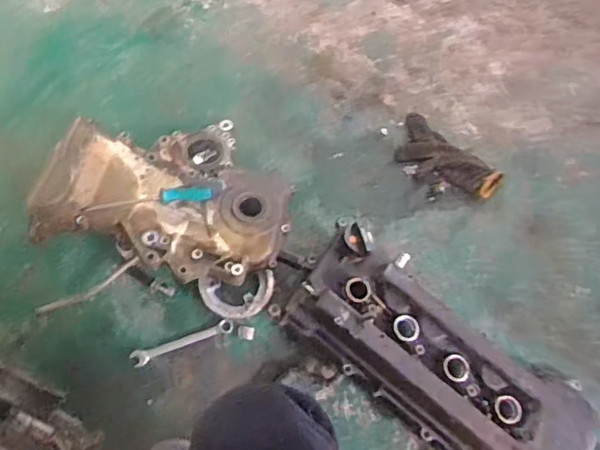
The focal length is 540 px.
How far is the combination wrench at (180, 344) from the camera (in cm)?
86.2
